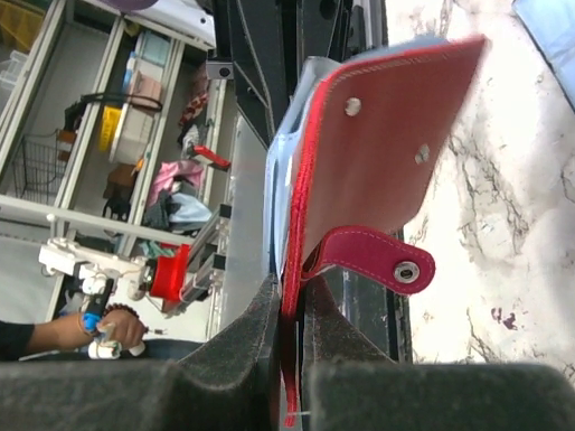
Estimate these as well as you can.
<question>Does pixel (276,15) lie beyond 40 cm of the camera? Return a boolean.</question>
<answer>false</answer>
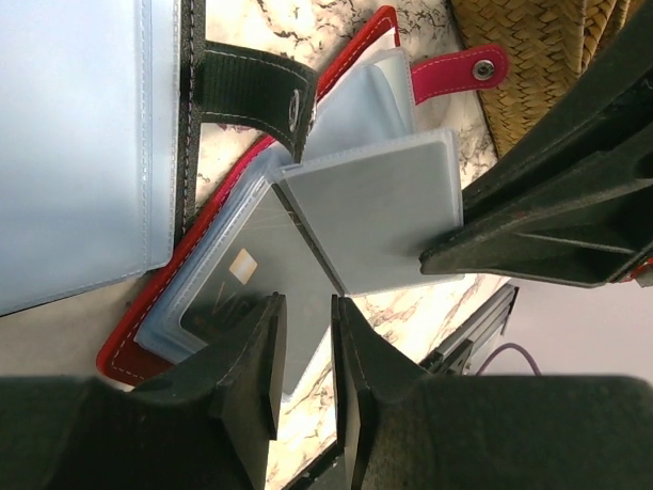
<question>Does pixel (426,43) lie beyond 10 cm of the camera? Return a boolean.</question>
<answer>true</answer>
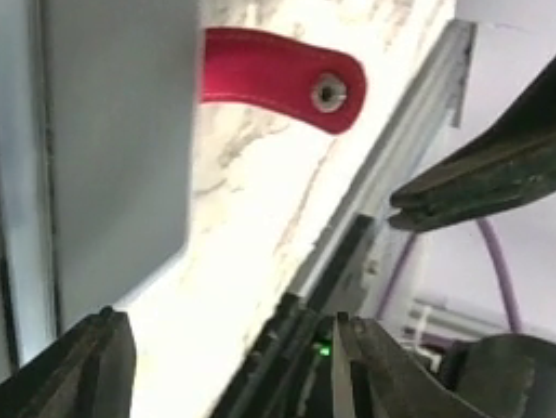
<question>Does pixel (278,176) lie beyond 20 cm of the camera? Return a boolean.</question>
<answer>true</answer>
